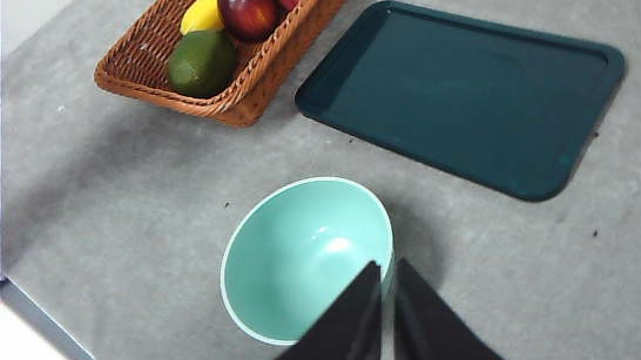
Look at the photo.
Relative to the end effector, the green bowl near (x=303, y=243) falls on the left.
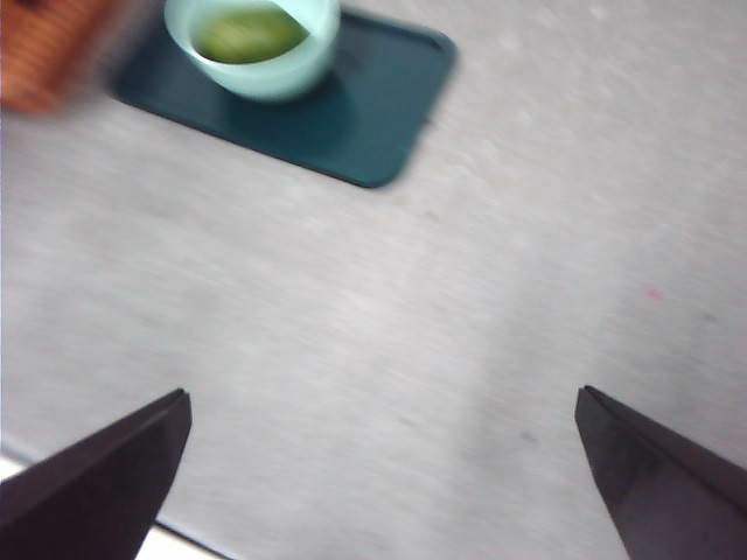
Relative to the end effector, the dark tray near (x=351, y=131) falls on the left.
